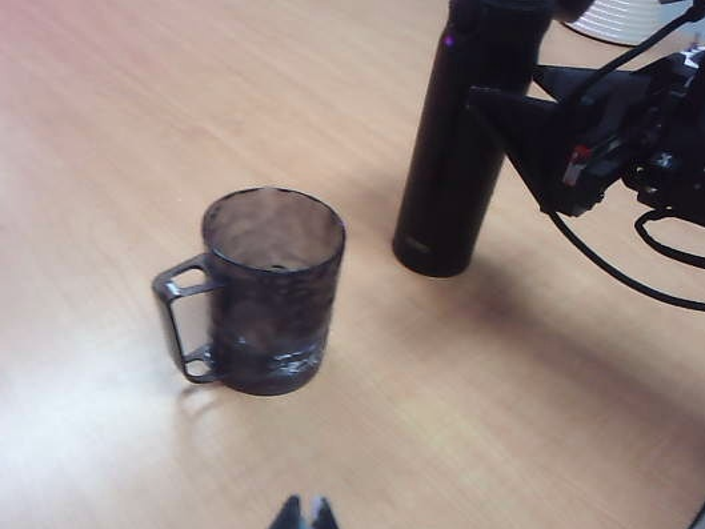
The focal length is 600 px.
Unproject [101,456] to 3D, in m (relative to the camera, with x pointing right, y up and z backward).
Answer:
(-0.128, -0.098, -0.312)

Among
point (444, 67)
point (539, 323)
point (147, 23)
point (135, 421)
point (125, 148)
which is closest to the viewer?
point (135, 421)

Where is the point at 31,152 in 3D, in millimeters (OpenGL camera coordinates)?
(-268, 93, -514)

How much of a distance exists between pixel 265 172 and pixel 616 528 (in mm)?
385

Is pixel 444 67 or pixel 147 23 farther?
pixel 147 23

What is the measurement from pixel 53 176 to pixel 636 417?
46.5 centimetres

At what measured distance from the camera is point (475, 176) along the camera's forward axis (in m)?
0.41

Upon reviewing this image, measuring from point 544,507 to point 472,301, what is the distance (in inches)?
6.37

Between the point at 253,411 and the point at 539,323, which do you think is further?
the point at 539,323

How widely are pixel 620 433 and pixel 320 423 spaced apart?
18.5 centimetres

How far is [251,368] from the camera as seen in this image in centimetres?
33.8

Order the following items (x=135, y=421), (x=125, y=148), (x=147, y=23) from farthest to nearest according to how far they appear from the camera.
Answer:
(x=147, y=23) → (x=125, y=148) → (x=135, y=421)

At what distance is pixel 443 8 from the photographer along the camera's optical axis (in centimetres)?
101.8

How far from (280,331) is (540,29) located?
228 millimetres

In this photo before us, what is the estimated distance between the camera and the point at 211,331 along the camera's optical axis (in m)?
0.34

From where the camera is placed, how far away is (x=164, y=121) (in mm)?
587

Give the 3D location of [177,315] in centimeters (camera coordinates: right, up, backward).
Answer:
(-11.3, -3.3, -39.5)

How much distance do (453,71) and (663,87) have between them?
11.6 centimetres

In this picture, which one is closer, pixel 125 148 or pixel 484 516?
pixel 484 516

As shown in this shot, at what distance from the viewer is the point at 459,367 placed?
1.291 ft

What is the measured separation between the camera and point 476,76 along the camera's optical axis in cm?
36.4

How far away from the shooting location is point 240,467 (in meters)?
0.32

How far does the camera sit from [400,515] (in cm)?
30.8
